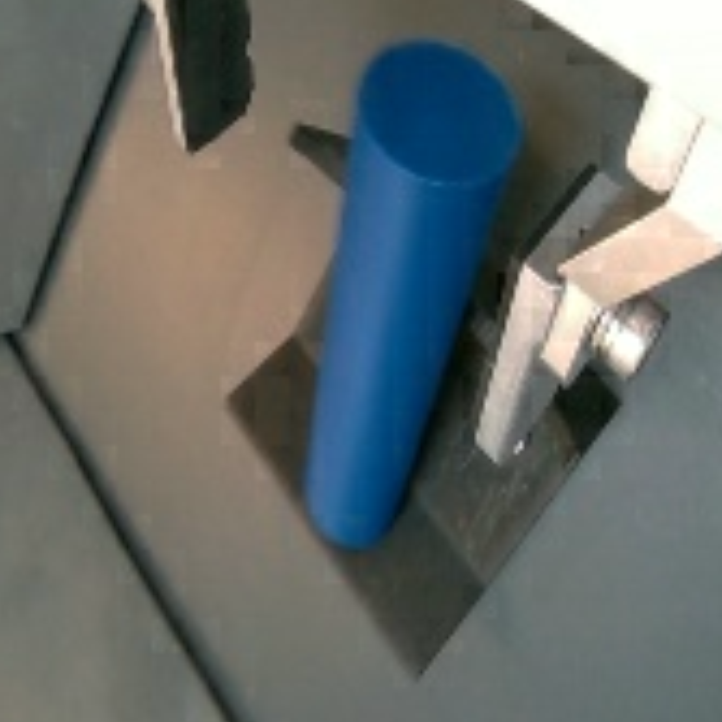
So how far away from us is the peg seen at (399, 278) in this picture, in cm?
17.4 centimetres
So how far away from us is pixel (464, 594) in this picture, in cm?
27.6 centimetres
So how far away from us is pixel (218, 248) in this picture, in cm?
33.8 centimetres
So how far away from us is pixel (188, 84) in this picture, in cm?
15.4 centimetres
So how far away from us is pixel (577, 75) in this picture, in cm?
25.4 centimetres
So how far away from us is pixel (507, 2) in this picture, in cm?
26.4 centimetres
